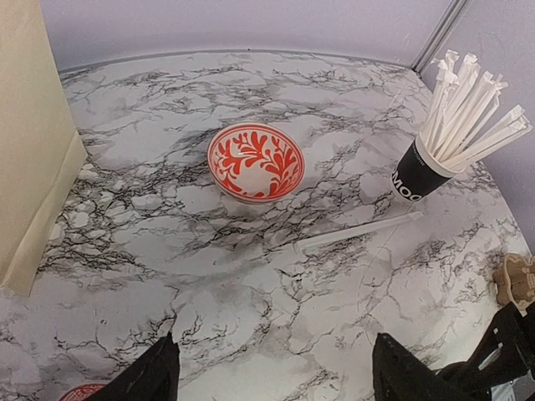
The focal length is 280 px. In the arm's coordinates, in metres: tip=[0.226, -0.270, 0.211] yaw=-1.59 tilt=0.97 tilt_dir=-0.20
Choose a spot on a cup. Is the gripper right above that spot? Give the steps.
Cup: at (419, 175)
Going straight down, the gripper lands at: (229, 352)
Error right in the image ≈ 0.247 m
Error up in the image ≈ 0.215 m
Image right, in the arm's axes = (cos(yaw), sin(yaw)) = (cos(-1.59), sin(-1.59)) = (-0.019, -1.000)
Image up, in the arm's axes = (-sin(yaw), cos(yaw)) = (1.000, -0.019)
Move = error right × image right + error up × image up = 0.247 × (-0.019, -1.000) + 0.215 × (1.000, -0.019) = (0.210, -0.251) m
Target = tip + move = (0.226, -0.270) + (0.210, -0.251) = (0.436, -0.521) m
Distance to move = √(0.210² + (-0.251)²) = 0.327 m
Lined up (within 0.02 m)? 0.327 ≥ 0.02, so no
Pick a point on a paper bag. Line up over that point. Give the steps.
Paper bag: at (42, 148)
Going straight down, the gripper lands at: (229, 352)
Error right in the image ≈ -0.219 m
Error up in the image ≈ 0.166 m
Image right, in the arm's axes = (cos(yaw), sin(yaw)) = (cos(-1.59), sin(-1.59)) = (-0.019, -1.000)
Image up, in the arm's axes = (-sin(yaw), cos(yaw)) = (1.000, -0.019)
Move = error right × image right + error up × image up = -0.219 × (-0.019, -1.000) + 0.166 × (1.000, -0.019) = (0.170, 0.216) m
Target = tip + move = (0.226, -0.270) + (0.170, 0.216) = (0.396, -0.054) m
Distance to move = √(0.170² + 0.216²) = 0.275 m
Lined up to begin with (within 0.02 m)? 0.275 ≥ 0.02, so no
